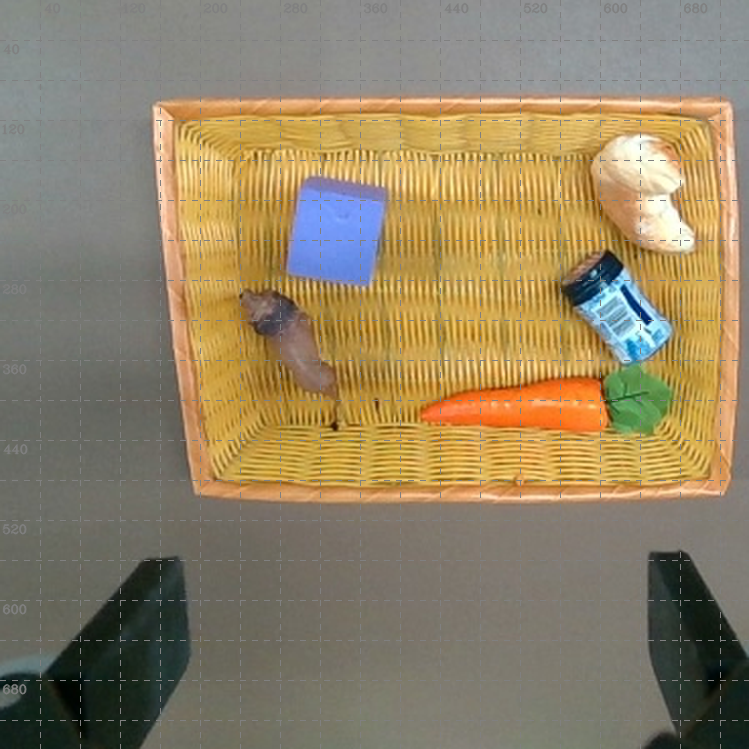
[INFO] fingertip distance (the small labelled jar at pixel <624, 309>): 420 mm
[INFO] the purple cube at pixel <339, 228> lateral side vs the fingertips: left
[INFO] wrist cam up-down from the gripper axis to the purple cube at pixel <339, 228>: up: 51 mm
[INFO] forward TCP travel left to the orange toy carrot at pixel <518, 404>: 427 mm
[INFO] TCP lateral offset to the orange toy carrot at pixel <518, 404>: right: 51 mm
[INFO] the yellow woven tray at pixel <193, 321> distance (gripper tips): 430 mm
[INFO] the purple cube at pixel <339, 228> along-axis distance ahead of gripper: 382 mm
